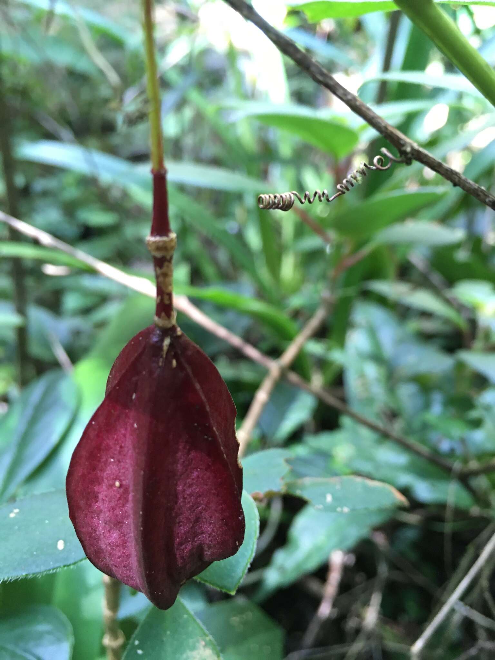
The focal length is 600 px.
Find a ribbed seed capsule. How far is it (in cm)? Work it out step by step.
Pixel: (158, 468)
Edges: (150, 598), (168, 329)
Apparent size = √((168 - 150)² + (598 - 329)²) = 270 px
True size ≈ 5.8 cm
Depth = focal length · true size / apparent size = 600 · 5.8 / 270 = 12.9 cm
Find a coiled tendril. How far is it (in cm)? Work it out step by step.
Pixel: (341, 188)
Edges: (260, 208), (410, 156)
Apparent size = √((410 - 260)² + (208 - 156)²) = 159 px
True size ≈ 3.5 cm
Depth = focal length · true size / apparent size = 600 · 3.5 / 159 = 13.2 cm
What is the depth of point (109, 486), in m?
0.131
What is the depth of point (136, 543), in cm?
12.9
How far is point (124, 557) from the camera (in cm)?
13.3
